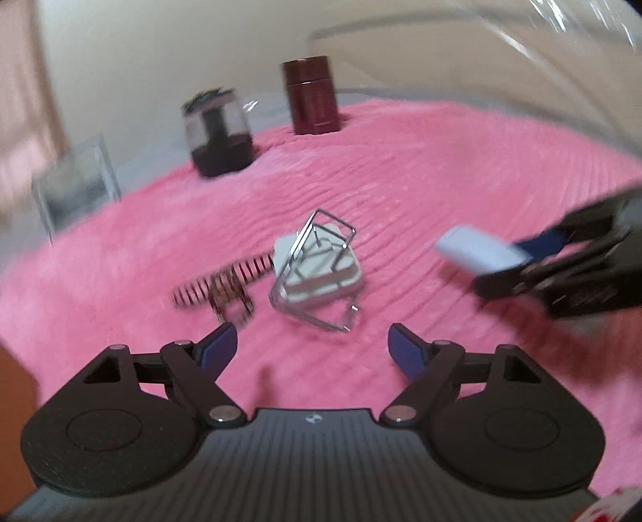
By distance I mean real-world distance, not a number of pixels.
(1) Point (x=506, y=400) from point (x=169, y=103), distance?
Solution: about 53.1 in
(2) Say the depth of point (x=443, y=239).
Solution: about 7.7 in
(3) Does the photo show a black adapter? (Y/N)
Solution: N
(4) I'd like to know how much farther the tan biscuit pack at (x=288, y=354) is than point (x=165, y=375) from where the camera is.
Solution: I don't see the tan biscuit pack anywhere in the frame.
